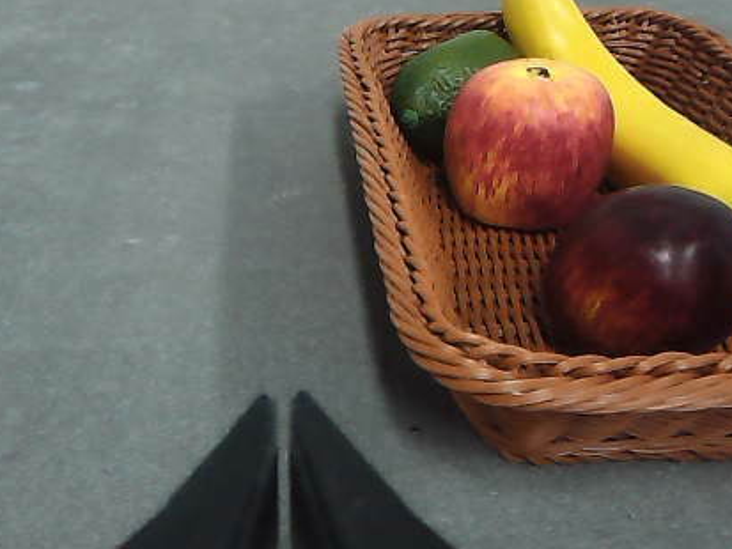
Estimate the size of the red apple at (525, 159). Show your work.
True size ~ 7.1 cm
Endpoints: (517, 228), (538, 59)
Size in the image = sqrt((538 - 517)**2 + (228 - 59)**2) = 170 px
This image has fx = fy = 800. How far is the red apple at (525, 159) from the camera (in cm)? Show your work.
Distance from the camera = focal length * true size / size in the image = 800 * 7.1 / 170 = 33.4 cm
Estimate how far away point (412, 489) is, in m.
0.25
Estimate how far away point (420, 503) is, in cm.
24.6
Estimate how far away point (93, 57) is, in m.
0.56
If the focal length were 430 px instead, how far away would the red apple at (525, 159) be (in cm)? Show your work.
Distance from the camera = focal length * true size / size in the image = 430 * 7.1 / 170 = 18.0 cm
